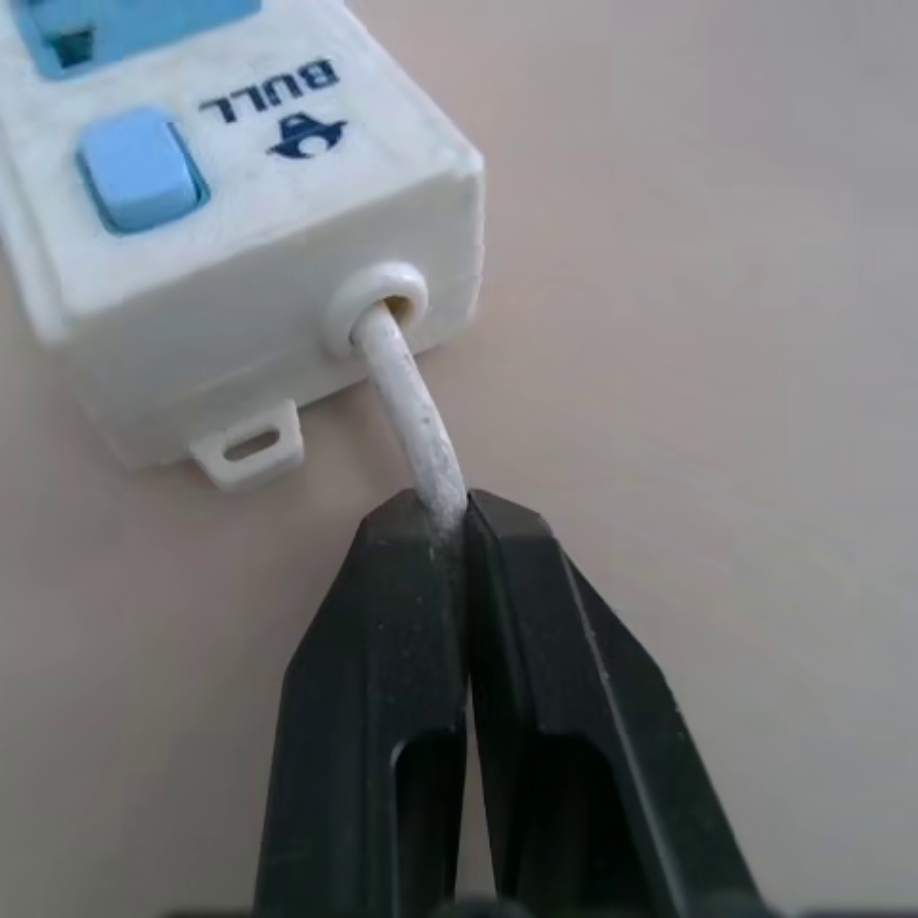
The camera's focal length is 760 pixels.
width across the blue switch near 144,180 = 1.4 cm.
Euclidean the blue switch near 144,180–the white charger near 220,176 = 1.0 cm.
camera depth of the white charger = 10.0 cm.
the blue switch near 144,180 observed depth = 9.6 cm.
